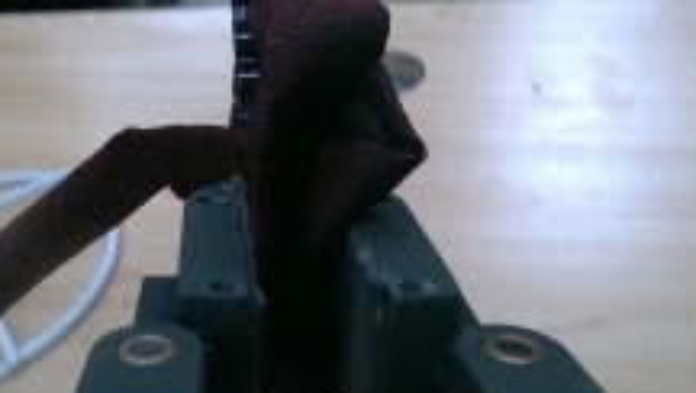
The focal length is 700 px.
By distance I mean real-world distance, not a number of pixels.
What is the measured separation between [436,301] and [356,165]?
23mm

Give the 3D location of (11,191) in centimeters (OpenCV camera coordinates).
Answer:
(-17.3, -0.3, 34.0)

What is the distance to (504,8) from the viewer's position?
17.11 inches

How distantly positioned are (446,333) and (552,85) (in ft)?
1.037

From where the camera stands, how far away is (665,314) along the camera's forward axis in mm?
262

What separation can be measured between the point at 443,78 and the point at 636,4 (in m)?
0.126

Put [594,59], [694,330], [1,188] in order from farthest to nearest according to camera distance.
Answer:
[594,59], [1,188], [694,330]

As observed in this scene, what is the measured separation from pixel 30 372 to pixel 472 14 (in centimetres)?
31.6

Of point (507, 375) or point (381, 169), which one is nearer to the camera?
point (507, 375)

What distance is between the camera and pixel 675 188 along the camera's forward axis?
308mm

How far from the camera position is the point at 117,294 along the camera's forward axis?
0.282 m

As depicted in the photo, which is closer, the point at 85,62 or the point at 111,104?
the point at 111,104

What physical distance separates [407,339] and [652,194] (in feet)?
0.847

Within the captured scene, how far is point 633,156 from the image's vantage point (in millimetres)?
326

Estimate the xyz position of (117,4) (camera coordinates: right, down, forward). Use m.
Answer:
(-0.555, -0.464, 1.630)

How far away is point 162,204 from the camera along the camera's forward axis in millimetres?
323

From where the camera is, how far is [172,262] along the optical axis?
11.55 inches

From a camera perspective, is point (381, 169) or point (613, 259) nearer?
point (381, 169)

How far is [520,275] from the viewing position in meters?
0.279

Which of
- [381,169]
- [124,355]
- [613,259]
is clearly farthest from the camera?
[613,259]

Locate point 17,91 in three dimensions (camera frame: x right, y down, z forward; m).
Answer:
(-0.208, -0.066, 0.416)

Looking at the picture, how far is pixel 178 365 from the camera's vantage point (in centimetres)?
6.5

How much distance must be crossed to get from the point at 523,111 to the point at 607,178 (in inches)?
2.31
